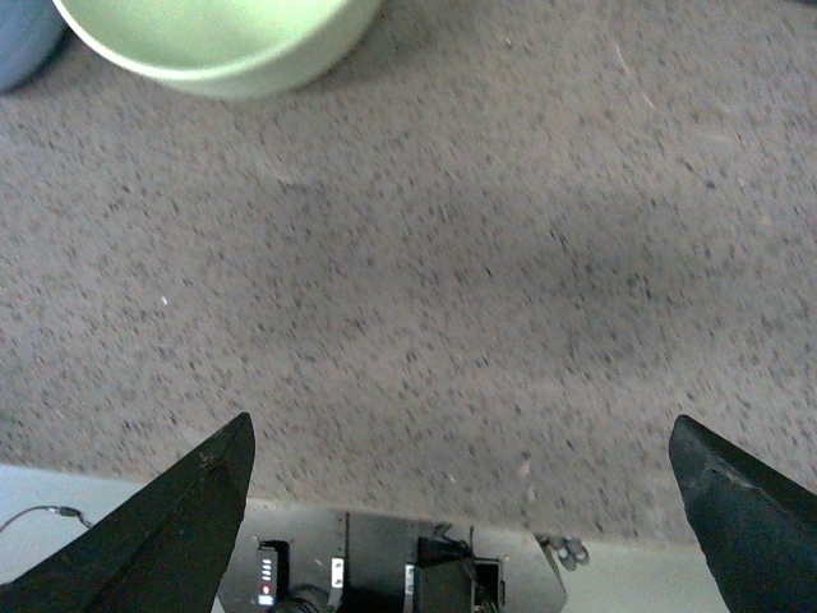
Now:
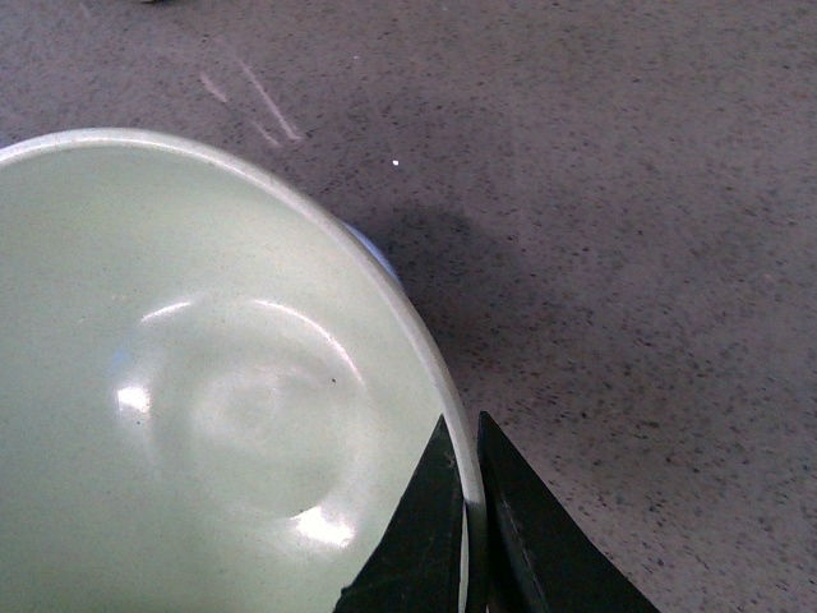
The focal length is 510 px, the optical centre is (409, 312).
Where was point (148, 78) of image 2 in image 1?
out of view
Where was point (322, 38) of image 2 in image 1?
out of view
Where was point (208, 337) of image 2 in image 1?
out of view
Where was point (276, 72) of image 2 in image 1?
out of view
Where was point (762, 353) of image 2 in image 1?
out of view
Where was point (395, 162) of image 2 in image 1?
out of view
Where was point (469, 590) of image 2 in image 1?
on the gripper
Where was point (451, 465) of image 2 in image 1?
on the gripper
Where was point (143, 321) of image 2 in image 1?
out of view
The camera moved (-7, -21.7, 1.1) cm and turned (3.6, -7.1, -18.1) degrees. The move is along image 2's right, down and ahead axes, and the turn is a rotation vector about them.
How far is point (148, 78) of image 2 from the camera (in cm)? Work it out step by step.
Match in image 1: out of view, so can't triangulate
Depth ~ 33.9 cm
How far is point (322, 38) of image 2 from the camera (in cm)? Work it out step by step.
Match in image 1: out of view, so can't triangulate
Depth ~ 31.3 cm
